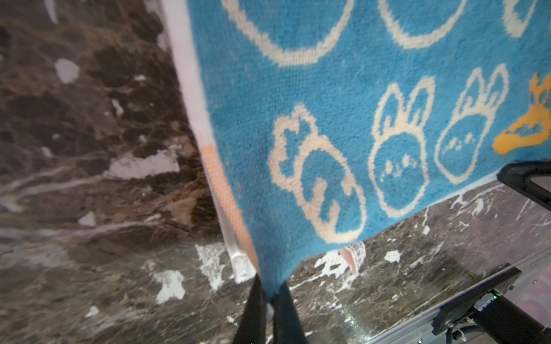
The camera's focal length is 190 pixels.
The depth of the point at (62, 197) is 7.2 centimetres.
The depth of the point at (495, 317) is 30.8 centimetres.
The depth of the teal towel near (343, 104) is 8.6 centimetres.
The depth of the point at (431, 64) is 9.4 centimetres.
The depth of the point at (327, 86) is 8.1 centimetres.
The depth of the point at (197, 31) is 6.3 centimetres.
